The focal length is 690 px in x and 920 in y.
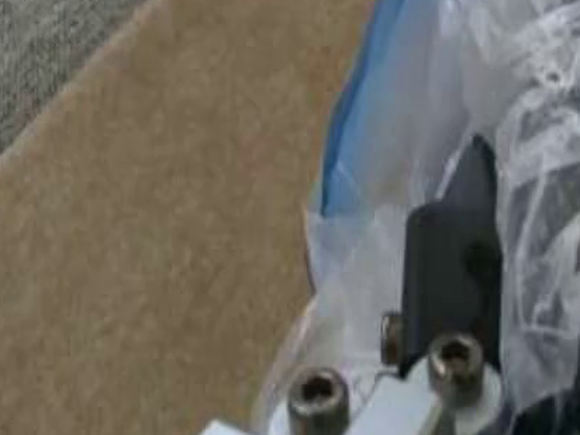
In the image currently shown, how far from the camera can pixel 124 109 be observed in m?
0.47

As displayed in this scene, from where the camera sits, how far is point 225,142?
467 mm

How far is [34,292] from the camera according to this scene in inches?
16.83

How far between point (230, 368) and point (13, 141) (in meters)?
0.17

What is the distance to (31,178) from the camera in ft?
1.49

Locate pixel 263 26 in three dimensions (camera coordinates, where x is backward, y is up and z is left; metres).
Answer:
(-0.502, 0.103, 0.016)

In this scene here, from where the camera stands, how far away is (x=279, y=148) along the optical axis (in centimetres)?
46.6

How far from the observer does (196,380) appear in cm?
40.9

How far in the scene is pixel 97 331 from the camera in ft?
1.38

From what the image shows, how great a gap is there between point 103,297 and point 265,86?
0.15 meters

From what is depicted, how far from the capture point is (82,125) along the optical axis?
46.8 centimetres

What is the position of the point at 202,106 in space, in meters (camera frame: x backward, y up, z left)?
(-0.476, 0.056, 0.055)

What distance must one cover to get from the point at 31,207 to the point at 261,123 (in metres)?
0.14

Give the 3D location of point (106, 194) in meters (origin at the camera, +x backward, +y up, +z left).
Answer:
(-0.451, 0.011, 0.108)

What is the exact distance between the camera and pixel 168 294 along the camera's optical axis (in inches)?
16.86
